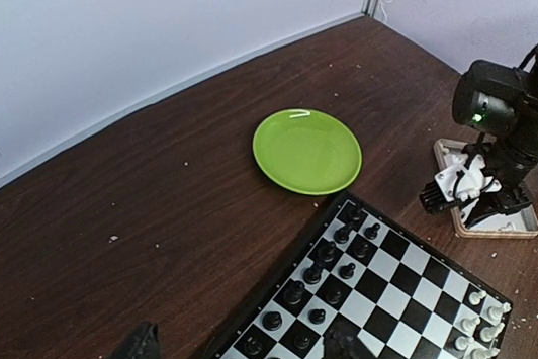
For the next grasp on the white chessman at 479,355, shift left or shift right?
[A] left [B] right
B

For the next grasp on the board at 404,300, shift left or shift right?
[A] right [B] left
A

For the next grasp on the green plate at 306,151, shift left or shift right?
[A] left [B] right
B

For the next grasp on the white pawn at 475,297, shift left or shift right?
[A] left [B] right
B

How much further along its pointing direction must the tool tip go to reach the level of the board?
[A] 0.018 m [B] 0.038 m [C] 0.174 m [D] 0.081 m
C

in gripper frame, up/down to the white chessman at 479,355?
[A] up: 0.220 m [B] down: 0.220 m
B

